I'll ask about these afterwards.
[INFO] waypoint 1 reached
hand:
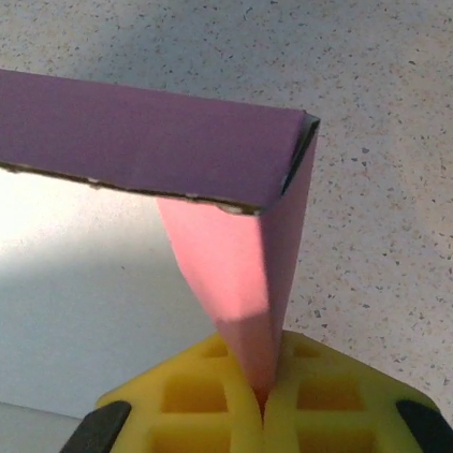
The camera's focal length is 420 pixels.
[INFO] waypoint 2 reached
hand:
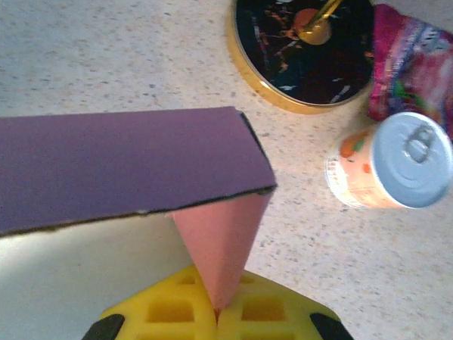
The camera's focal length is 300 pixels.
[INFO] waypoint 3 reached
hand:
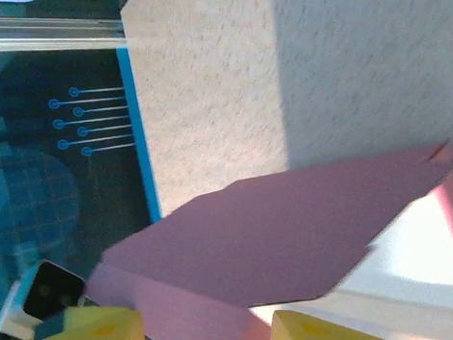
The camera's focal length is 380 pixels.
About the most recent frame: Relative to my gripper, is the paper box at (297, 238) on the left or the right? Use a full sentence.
To grasp the paper box at (297, 238), the jaws have to slide right.

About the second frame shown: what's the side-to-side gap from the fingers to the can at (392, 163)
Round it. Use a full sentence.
The left-right offset of the can at (392, 163) with respect to the end effector is 13 centimetres right.

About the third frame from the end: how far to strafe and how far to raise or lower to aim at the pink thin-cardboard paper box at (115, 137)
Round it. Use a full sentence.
Lining the jaws up with the pink thin-cardboard paper box at (115, 137) requires a translation of 2 centimetres left and 5 centimetres up.

